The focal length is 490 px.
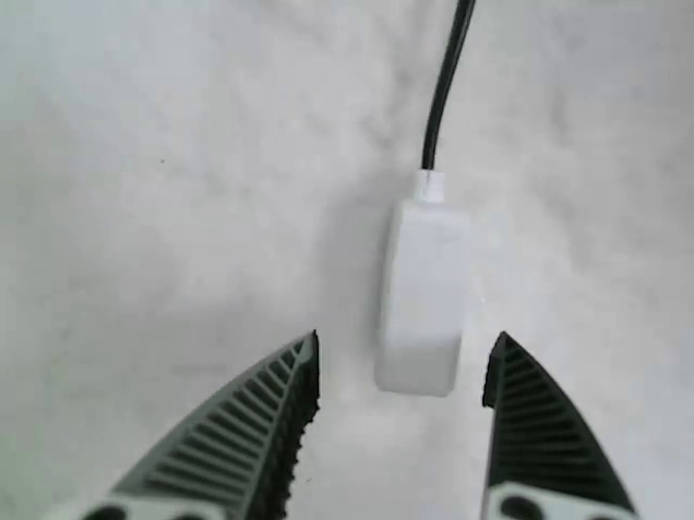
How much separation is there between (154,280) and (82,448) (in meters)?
0.07

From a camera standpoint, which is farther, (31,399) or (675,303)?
(31,399)

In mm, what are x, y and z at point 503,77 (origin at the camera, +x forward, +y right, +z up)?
(132, 42, 49)

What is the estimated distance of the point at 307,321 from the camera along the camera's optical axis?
0.517 feet

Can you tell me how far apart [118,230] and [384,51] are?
0.314 feet

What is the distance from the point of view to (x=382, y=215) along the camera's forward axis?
0.477ft

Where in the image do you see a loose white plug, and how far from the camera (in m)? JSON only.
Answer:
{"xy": [427, 281], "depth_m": 0.146}

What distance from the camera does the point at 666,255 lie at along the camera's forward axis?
5.61 inches

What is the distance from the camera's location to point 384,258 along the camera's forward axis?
0.15 metres

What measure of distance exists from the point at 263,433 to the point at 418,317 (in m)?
0.07

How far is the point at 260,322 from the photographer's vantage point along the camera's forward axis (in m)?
0.16

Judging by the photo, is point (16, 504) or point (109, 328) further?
point (16, 504)

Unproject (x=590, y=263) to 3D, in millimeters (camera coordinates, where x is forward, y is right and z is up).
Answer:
(145, 72, -1)

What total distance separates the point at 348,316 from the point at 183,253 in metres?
0.06

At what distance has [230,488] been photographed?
0.08 meters

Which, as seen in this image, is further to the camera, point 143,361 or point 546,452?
point 143,361

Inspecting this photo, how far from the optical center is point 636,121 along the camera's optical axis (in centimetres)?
13.3

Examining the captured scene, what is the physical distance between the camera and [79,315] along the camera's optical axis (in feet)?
0.54
